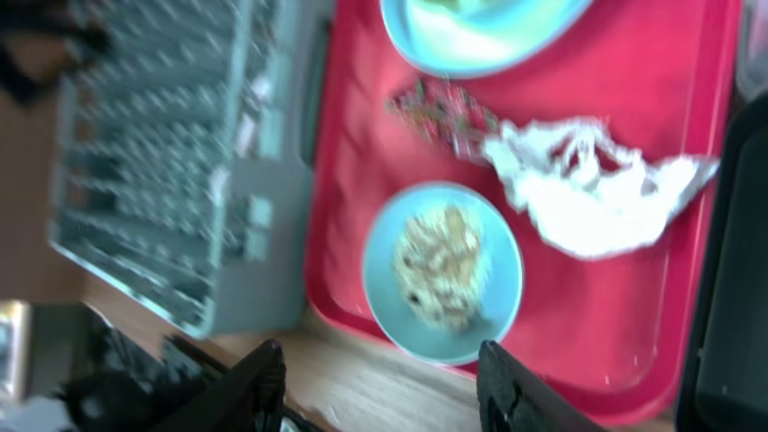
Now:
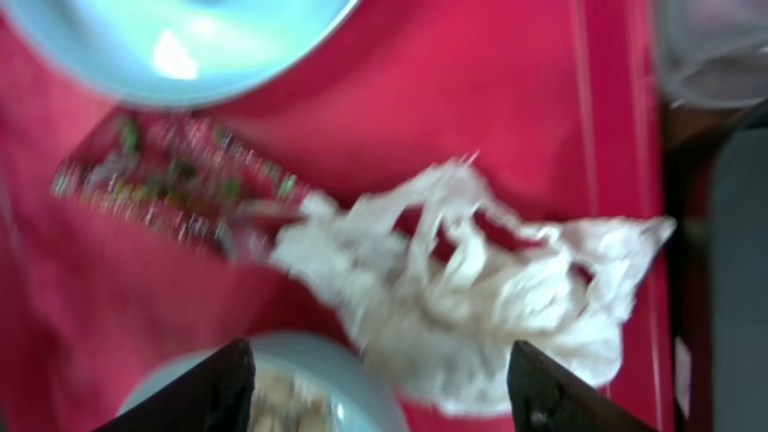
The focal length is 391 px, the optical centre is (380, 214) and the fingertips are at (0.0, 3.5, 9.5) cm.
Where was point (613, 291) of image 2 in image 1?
[669, 195]
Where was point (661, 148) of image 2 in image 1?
[727, 125]
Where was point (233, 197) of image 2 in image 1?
[463, 125]
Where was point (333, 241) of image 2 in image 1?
[512, 148]
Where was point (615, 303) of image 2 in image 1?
[669, 202]
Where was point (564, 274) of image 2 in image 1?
[639, 182]
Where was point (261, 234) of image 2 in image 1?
[473, 145]
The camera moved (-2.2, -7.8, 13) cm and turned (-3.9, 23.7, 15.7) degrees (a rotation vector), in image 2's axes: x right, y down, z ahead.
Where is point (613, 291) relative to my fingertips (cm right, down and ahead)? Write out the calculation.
Same point in image 1: (669, 195)
Lens distortion: small
Without the rotation = (669, 195) rotated by (3.9, -23.7, -15.7) degrees = (456, 129)
Disparity in y = 129 - 291 = -162 px
Pixels from centre = 129 - 214 = -85 px
Depth = (focal length · move down - pixels from centre · move ahead) / disparity = (391 · (-7.8) - (-85) · 13) / (-162) = (-3049.8 - (-1105)) / (-162) = -1944.8 / (-162) = 12.0 cm
Right of the camera = (x - centre x) · depth / focal length = (613 - 380) · 12.0 / 391 = 7.2 cm
Down from the camera = (y - centre y) · depth / focal length = (291 - 214) · 12.0 / 391 = 2.4 cm
From the fingertips = (right, down, depth) - fingertips = (7.2, 2.4, 12.0) - (0.0, 3.5, 9.5) = (7.2, -1.1, 2.5) cm
Between the fingers? no
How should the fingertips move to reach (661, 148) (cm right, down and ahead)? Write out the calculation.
Same point in image 1: (727, 125)
Lens distortion: small
Without the rotation = (727, 125) rotated by (3.9, -23.7, -15.7) degrees = (481, 63)
Disparity in x = 481 - 661 = -180 px
Pixels from centre = 481 - 380 = 101 px
Depth = (focal length · move right - pixels from centre · move ahead) / disparity = (391 · (-2.2) - 101 · 13) / (-180) = (-860.2 - 1313) / (-180) = -2173.2 / (-180) = 12.1 cm
Right of the camera = (x - centre x) · depth / focal length = (661 - 380) · 12.1 / 391 = 8.7 cm
Down from the camera = (y - centre y) · depth / focal length = (148 - 214) · 12.1 / 391 = -2.0 cm
From the fingertips = (right, down, depth) - fingertips = (8.7, -2.0, 12.1) - (0.0, 3.5, 9.5) = (8.7, -5.5, 2.6) cm
Between the fingers? no
